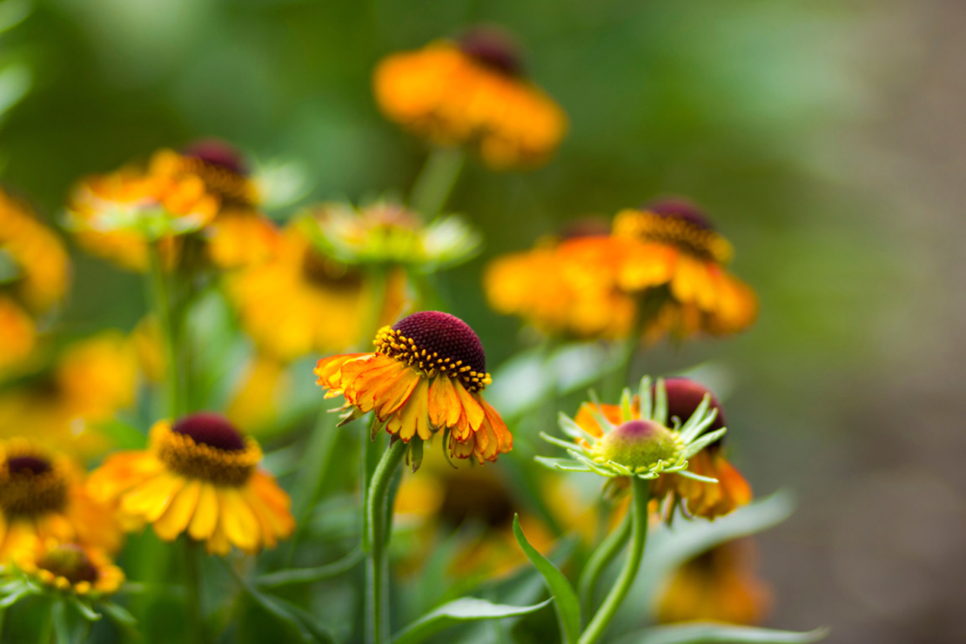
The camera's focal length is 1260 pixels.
In this photo, of the green stem seen at (x=165, y=328) and the yellow pollen ring seen at (x=428, y=359), the one closer to the camera is the yellow pollen ring.
At full length, the yellow pollen ring seen at (x=428, y=359) measures close to twenty-two millimetres.
The green leaf seen at (x=310, y=572) appears at a camera distance of two hundred fifty-four millimetres.
Measured along its longest side, the cone-shaped flower center seen at (x=437, y=346) is about twenty millimetres.
